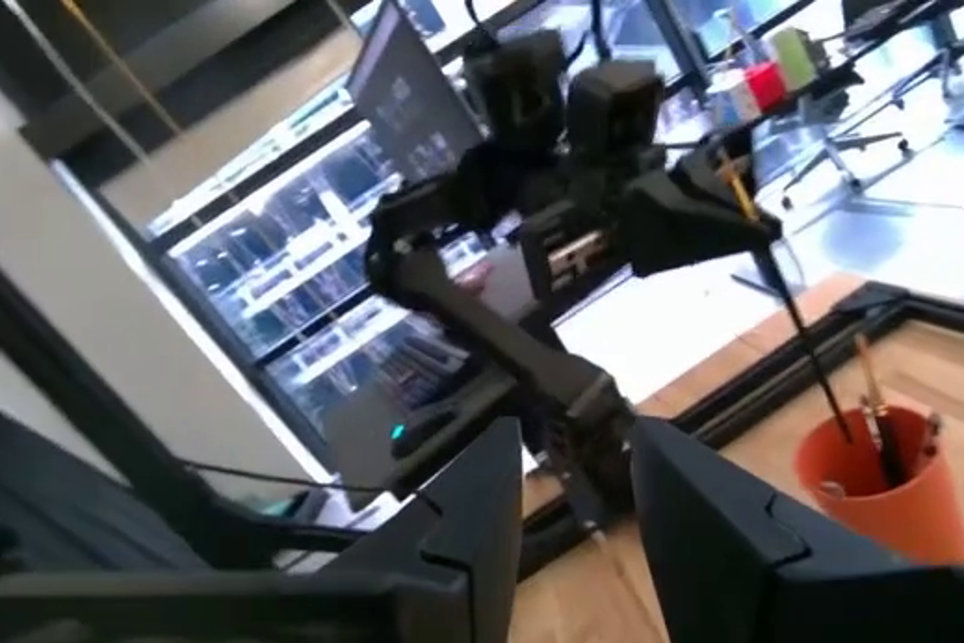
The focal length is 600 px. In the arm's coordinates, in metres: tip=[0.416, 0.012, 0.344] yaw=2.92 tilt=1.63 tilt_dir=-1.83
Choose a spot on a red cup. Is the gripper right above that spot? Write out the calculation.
Red cup: at (907, 513)
Where the gripper would land: below the image
Error right in the image ≈ 0.091 m
Error up in the image ≈ 0.201 m
Image right, in the arm's axes = (cos(yaw), sin(yaw)) = (cos(2.92), sin(2.92)) = (-0.976, 0.220)
Image up, in the arm's axes = (-sin(yaw), cos(yaw)) = (-0.220, -0.976)
Move = error right * image right + error up * image up = 0.091 * (-0.976, 0.220) + 0.201 * (-0.220, -0.976) = (-0.133, -0.176) m
Goal = tip + move = (0.416, 0.012) + (-0.133, -0.176) = (0.283, -0.164) m
Length of the move = sqrt((-0.133)^2 + (-0.176)^2) = 0.221 m
Lined up (within 0.02 m)? 0.221 >= 0.02, so no
